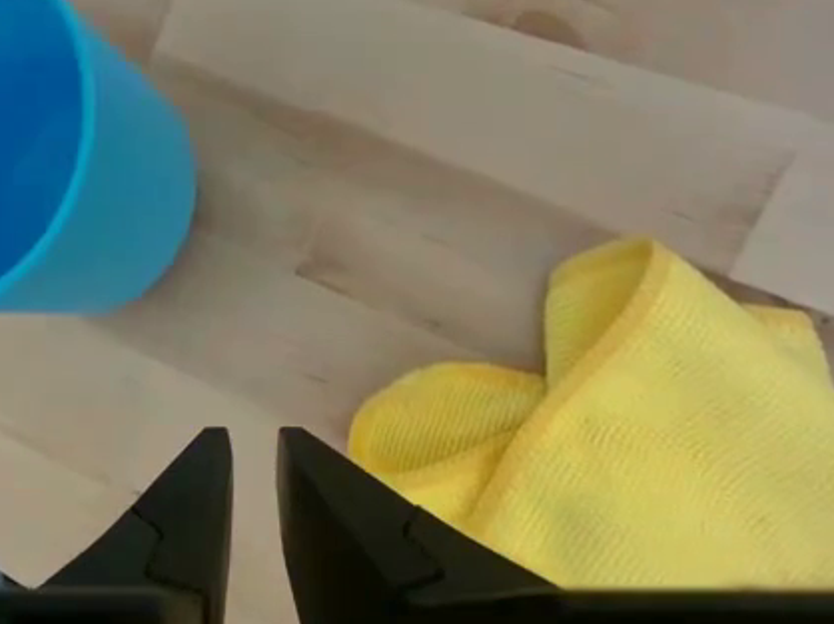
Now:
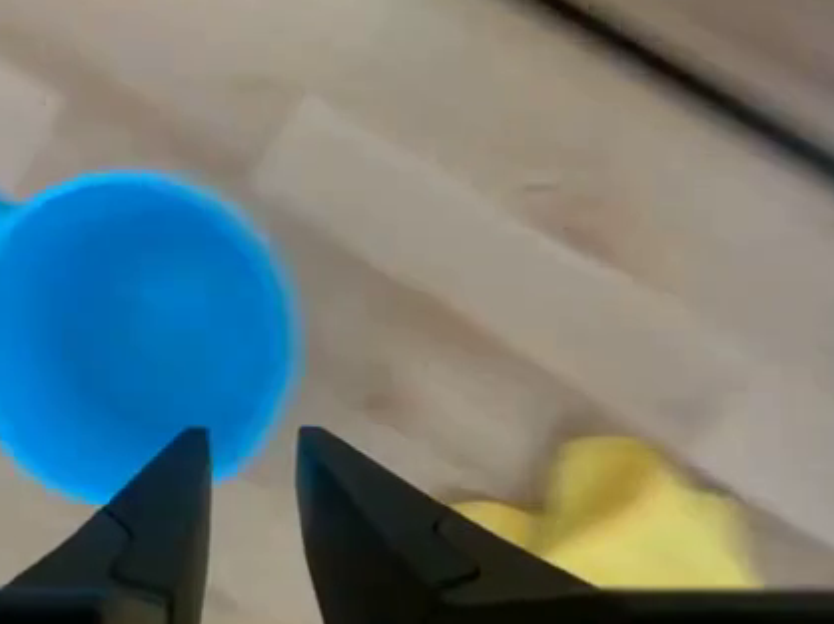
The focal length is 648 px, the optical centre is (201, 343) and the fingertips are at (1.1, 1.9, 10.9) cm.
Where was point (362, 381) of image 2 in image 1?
[296, 241]
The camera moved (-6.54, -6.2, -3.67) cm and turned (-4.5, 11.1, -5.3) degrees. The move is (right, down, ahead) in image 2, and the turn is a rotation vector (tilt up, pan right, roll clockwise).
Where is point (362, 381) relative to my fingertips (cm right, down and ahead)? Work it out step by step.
Same point in image 1: (296, 241)
Lens distortion: small
With the camera's turn undone = (296, 241) rotated by (4.5, -11.1, 5.3) degrees = (182, 193)
Shift in y = 193 − 381 = -188 px
Pixels from centre = 193 − 343 = -150 px
Depth = (focal length × move down − pixels from centre × move ahead) ÷ shift = (648 × (-6.2) − (-150) × (-3.67)) ÷ (-188) = (-4017.6 − 550.5) ÷ (-188) = -4568.1 ÷ (-188) = 24.3 cm
Right of the camera = (x − centre x) × depth ÷ focal length = (362 − 201) × 24.3 ÷ 648 = 6.0 cm
Down from the camera = (y − centre y) × depth ÷ focal length = (381 − 343) × 24.3 ÷ 648 = 1.4 cm
From the fingertips = (right, down, depth) − fingertips = (6.0, 1.4, 24.3) − (1.1, 1.9, 10.9) = (4.9, -0.5, 13.4) cm
Between the fingers? no
